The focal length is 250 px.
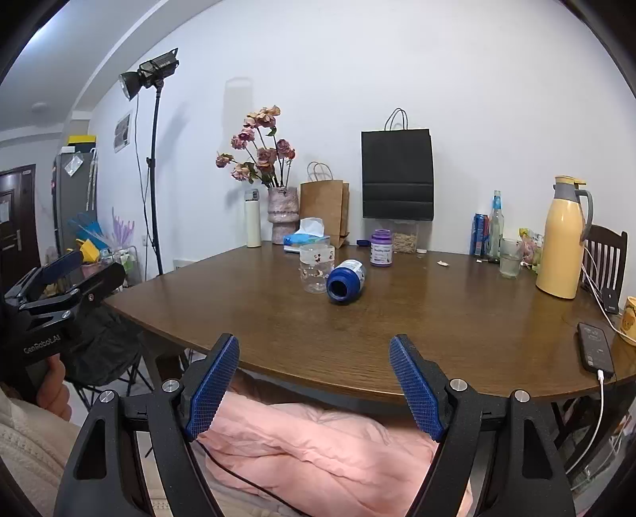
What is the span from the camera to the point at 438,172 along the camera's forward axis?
80.2 cm

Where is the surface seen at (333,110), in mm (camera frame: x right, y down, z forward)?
(82, -672, 873)

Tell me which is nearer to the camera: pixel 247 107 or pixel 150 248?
pixel 247 107

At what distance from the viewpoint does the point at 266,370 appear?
0.866 feet

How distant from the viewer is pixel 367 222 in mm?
962

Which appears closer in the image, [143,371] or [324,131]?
[324,131]

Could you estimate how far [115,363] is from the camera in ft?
2.529

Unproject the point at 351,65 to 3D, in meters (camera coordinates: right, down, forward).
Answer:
(0.164, -0.889, 0.777)

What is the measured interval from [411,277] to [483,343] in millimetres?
305

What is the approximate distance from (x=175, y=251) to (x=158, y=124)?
944mm

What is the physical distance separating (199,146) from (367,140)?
96.3cm

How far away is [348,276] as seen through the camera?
418 millimetres

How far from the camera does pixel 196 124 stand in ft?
3.693

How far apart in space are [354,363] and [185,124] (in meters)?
1.574

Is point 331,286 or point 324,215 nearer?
point 331,286

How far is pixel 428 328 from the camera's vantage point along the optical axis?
0.337 metres

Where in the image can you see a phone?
[595,348]

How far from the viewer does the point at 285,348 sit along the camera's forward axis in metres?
0.304
